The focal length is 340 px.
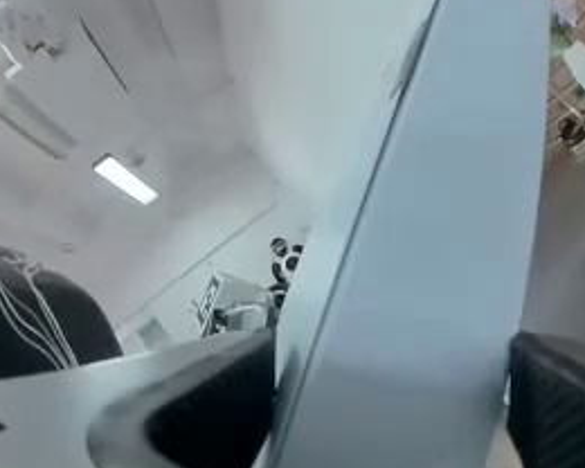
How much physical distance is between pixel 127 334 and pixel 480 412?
5443mm

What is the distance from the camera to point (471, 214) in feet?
0.327

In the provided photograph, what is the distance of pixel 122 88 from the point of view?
2.315m

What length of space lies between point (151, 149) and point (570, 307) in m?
4.179

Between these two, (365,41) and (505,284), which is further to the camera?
(365,41)

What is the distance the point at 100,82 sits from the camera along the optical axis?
212.9 centimetres

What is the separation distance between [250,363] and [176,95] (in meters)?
3.684

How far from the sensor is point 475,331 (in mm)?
99

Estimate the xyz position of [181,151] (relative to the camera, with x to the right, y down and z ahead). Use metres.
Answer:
(-1.440, -1.001, 4.295)

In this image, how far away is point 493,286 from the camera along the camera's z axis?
9.9 cm

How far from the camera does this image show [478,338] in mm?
99

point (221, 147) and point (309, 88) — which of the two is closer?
point (309, 88)

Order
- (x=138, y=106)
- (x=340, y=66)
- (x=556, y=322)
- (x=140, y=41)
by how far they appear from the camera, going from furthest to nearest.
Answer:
(x=138, y=106) > (x=140, y=41) > (x=340, y=66) > (x=556, y=322)

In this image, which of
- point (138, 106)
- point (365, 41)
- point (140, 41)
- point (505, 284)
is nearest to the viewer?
point (505, 284)

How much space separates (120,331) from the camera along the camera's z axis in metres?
4.809

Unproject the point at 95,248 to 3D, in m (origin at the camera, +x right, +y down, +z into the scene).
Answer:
(-2.856, 0.275, 4.891)

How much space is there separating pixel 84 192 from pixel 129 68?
172.4 centimetres

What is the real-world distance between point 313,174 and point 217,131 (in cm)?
184.0

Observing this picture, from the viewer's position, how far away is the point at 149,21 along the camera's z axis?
2.322m

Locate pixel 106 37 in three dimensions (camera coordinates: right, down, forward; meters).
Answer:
(-1.472, -1.388, 2.248)

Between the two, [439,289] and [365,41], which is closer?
[439,289]

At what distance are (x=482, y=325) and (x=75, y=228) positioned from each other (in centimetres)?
507.9

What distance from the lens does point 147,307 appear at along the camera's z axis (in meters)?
4.793
